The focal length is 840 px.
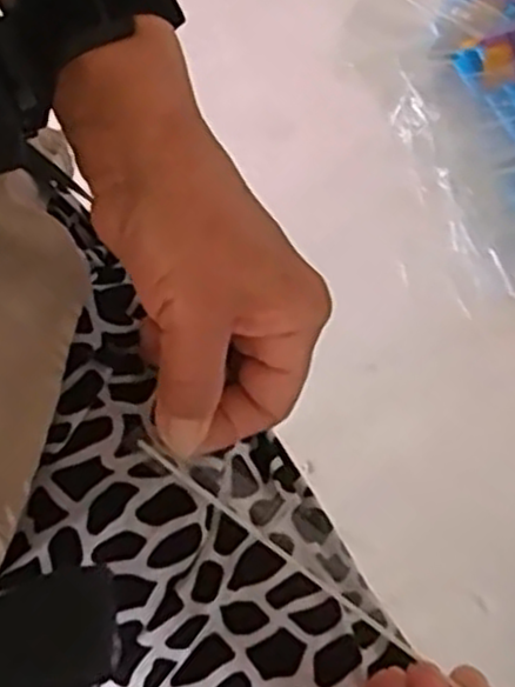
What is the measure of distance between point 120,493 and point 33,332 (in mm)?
66

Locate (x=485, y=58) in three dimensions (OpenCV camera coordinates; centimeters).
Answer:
(19.9, -25.0, 71.2)

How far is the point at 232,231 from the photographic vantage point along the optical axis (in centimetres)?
27.2

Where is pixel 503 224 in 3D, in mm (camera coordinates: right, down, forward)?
(190, -95, 652)

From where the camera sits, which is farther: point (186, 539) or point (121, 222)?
point (186, 539)

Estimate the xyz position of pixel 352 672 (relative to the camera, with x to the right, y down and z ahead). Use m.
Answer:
(0.032, 0.110, 0.313)

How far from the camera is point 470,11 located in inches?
29.58

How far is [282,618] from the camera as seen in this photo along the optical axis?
31.5cm

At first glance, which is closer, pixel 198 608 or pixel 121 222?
pixel 121 222

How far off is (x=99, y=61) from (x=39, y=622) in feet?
0.577

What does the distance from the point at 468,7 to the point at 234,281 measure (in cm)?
60.1

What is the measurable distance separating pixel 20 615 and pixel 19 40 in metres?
0.188

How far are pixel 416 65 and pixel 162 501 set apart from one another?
56.0 centimetres

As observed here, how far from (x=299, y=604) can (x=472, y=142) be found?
46.7 cm

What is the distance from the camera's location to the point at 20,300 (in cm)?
29.9

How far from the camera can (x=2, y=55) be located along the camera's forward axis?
0.935 ft

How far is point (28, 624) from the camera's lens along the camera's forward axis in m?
0.252

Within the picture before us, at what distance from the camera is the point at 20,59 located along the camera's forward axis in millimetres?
284

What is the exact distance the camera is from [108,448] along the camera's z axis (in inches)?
12.65

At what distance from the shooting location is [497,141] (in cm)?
68.3

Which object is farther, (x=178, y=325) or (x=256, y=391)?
(x=256, y=391)
